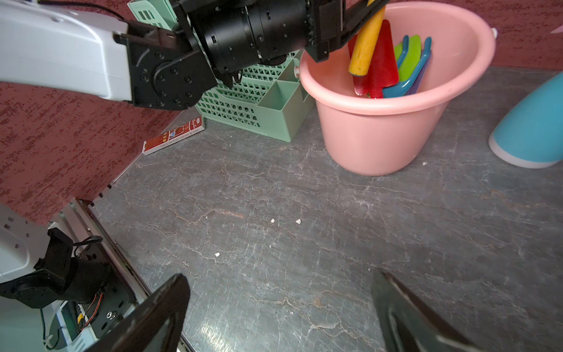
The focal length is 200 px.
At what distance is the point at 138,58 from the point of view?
0.169 meters

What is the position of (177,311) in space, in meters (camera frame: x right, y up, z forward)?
(-0.044, -0.057, 0.087)

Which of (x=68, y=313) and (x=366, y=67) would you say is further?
(x=68, y=313)

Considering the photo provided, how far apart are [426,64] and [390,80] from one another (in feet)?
0.164

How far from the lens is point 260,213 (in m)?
0.381

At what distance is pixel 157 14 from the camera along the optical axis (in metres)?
0.373

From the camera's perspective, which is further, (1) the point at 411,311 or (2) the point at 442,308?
(2) the point at 442,308

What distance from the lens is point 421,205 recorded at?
1.029ft

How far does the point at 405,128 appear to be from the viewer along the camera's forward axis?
0.801ft

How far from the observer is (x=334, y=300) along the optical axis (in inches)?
10.97

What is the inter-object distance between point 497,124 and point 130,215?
749 mm

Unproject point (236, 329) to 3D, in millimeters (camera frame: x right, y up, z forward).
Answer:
(-61, -216, 291)

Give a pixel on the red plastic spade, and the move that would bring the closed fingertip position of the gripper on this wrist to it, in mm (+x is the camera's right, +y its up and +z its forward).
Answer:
(383,61), offset (165, 212, 212)

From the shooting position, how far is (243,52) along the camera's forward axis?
0.203m

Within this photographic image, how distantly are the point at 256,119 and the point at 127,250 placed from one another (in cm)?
38.4

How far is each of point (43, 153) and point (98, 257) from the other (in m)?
0.300

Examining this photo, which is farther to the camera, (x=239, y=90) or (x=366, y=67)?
(x=239, y=90)

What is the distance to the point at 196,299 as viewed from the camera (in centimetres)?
32.9
